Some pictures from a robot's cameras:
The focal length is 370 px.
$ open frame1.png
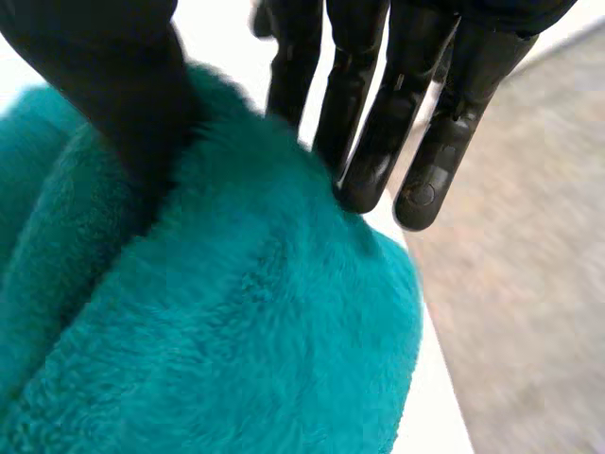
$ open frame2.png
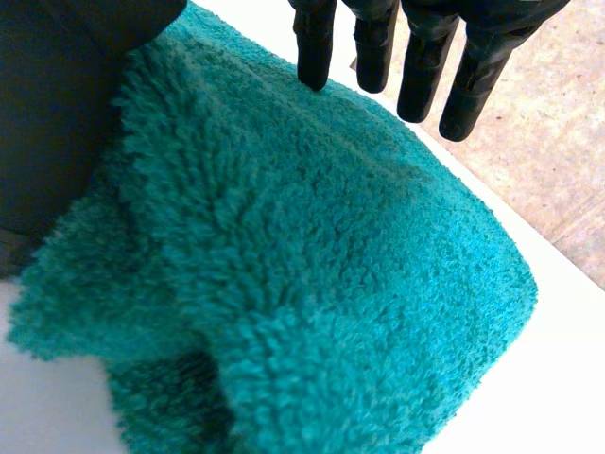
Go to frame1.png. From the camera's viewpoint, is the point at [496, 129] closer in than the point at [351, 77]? no
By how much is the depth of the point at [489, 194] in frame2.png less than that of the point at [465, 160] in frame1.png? 14.5 centimeters
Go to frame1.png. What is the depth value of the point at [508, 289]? 63.7 centimeters
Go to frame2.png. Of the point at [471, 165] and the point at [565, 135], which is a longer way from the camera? the point at [471, 165]
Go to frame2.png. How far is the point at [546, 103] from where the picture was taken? 60.4 centimeters
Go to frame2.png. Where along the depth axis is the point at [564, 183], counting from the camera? 58.4 centimeters
